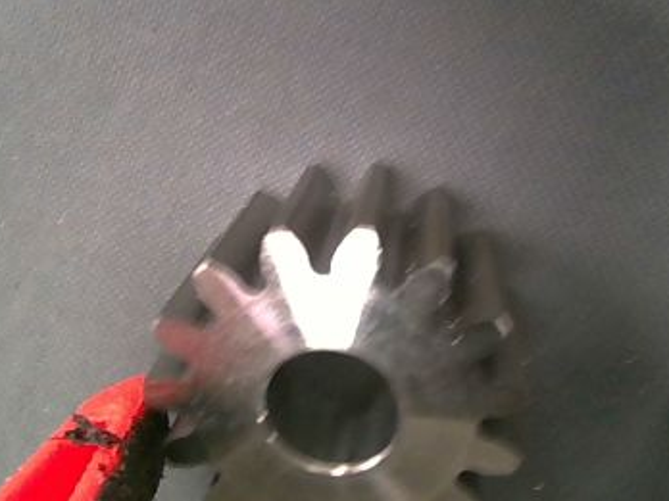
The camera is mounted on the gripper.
Q: Range to the point at (70, 146)?
A: 98 millimeters.
Q: What distance separates the point at (70, 146) from the point at (218, 198)?
A: 21 millimeters.
Q: Guess how far the point at (239, 500) is from the lens.
A: 86 millimeters.
Q: how far away is the point at (254, 246) from the point at (300, 304)
A: 10 millimeters.
Q: which is deeper the point at (218, 198) or the point at (300, 304)
A: The point at (218, 198).
Q: Checking: how far is the point at (173, 68) from my camera right now?
A: 92 millimeters.
Q: Give the 3D distance separating the point at (173, 68) and the point at (298, 118).
A: 17 millimeters.
